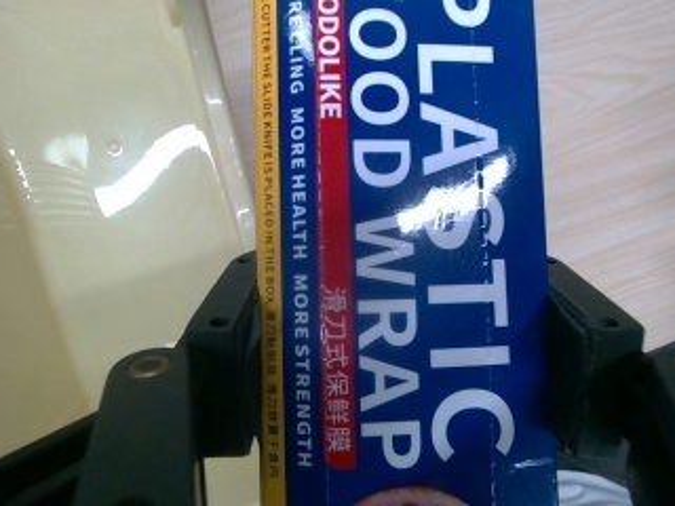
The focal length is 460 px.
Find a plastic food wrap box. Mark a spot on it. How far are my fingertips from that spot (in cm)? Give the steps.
Where the fingertips would meet: pixel (387, 279), depth ≈ 11.2 cm
Plastic food wrap box: pixel (427, 254), depth ≈ 8.3 cm
Ahead = object depth − fingertip depth = 8.3 − 11.2 = -2.9 cm
Right of the fingertips ≈ 0.4 cm
Down from the fingertips ≈ -0.6 cm
Total distance = √(ahead² + right² + down²) = √((-2.9)² + 0.4² + (-0.6)²) = 3.0 cm
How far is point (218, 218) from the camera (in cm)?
33.0
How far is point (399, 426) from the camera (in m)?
0.080
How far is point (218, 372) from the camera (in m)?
0.071
